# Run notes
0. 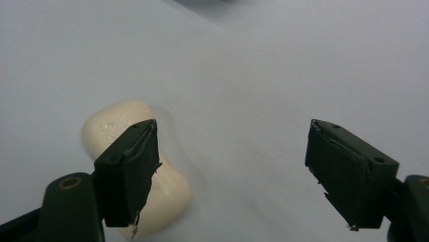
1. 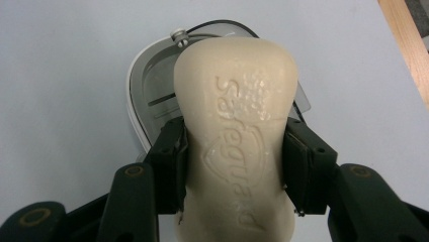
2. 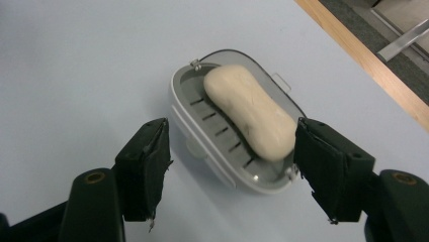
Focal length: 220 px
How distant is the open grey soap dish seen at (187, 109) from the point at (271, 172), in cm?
Roughly 8.1 cm.
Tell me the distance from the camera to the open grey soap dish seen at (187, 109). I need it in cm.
Roughly 16.8 cm.
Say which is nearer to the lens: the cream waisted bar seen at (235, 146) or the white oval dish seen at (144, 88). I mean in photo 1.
The cream waisted bar.
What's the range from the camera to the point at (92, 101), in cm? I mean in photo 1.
Roughly 16.1 cm.
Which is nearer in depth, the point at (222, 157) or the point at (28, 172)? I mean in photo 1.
The point at (222, 157).
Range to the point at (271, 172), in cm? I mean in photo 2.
Roughly 17.1 cm.
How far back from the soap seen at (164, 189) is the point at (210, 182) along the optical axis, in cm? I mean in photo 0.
Roughly 3.4 cm.
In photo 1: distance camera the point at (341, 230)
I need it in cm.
Roughly 6.3 cm.
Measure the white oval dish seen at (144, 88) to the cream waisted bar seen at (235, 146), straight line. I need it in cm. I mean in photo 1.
Roughly 6.6 cm.
